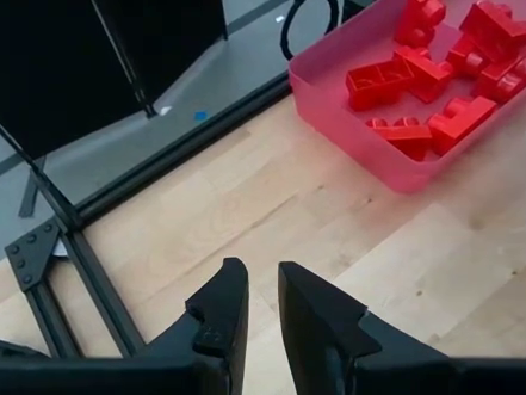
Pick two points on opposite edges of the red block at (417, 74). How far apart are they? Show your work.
Physical size ≈ 4.5 cm
Opposite edges: (409, 89), (429, 55)
Apparent size = √((429 - 409)² + (89 - 55)²) = 39 px
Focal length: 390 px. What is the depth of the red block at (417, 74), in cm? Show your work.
Depth = focal length × physical size / apparent size = 390 × 4.5 / 39 = 45.0 cm
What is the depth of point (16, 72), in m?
1.437
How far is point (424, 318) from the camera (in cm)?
34.1
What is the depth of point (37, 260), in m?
0.417
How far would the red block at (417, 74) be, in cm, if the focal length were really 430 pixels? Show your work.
Depth = focal length × physical size / apparent size = 430 × 4.5 / 39 = 49.6 cm
